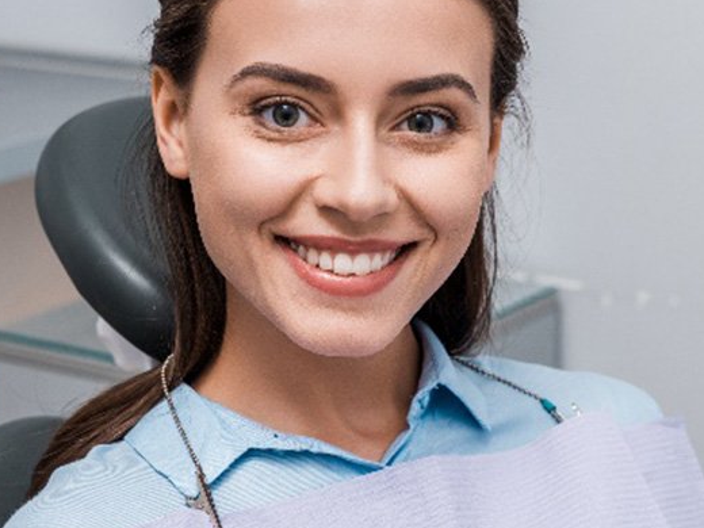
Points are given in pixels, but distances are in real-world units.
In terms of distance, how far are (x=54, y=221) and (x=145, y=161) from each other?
0.08 meters

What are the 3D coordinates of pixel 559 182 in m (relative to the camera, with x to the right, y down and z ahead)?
(0.21, -0.08, 1.92)

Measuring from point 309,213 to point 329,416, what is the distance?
17cm

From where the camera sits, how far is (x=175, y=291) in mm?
1138

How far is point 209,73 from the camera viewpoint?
1.01 meters

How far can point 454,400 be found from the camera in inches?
45.8

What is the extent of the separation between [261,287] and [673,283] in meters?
0.93

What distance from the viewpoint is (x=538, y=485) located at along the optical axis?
110 centimetres

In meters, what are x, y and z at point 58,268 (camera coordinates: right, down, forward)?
(-0.35, 0.01, 2.25)

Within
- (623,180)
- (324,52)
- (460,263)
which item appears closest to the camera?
(324,52)

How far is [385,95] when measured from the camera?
0.97 m

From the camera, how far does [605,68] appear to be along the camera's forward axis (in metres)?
1.85

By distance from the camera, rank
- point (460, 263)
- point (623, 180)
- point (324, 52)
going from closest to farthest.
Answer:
point (324, 52) < point (460, 263) < point (623, 180)

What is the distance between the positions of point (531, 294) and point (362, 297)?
0.93 meters

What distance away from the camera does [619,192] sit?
1.87m

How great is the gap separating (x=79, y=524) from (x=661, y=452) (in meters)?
0.39

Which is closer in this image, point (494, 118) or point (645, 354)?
point (494, 118)

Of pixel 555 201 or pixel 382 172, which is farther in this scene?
pixel 555 201

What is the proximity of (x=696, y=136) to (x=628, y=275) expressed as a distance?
17 centimetres

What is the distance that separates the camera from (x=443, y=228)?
3.31ft

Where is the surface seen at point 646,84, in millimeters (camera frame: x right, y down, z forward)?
(290, -177, 1829)

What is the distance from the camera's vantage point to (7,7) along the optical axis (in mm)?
2342

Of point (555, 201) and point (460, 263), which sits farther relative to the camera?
point (555, 201)
